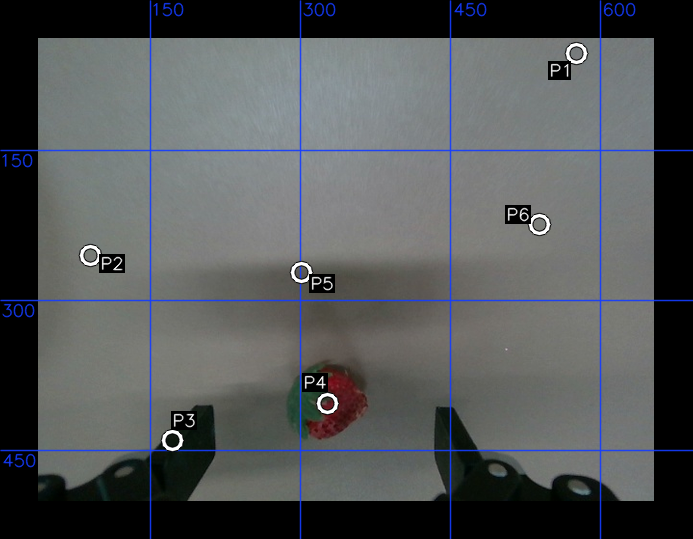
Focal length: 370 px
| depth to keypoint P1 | 15.5 centimetres. |
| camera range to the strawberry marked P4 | 15.7 centimetres. |
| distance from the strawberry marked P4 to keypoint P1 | 18.0 centimetres. |
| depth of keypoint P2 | 16.3 centimetres. |
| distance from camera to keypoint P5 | 16.7 centimetres. |
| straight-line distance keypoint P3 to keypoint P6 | 17.0 centimetres. |
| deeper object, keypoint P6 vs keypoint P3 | Keypoint P6. |
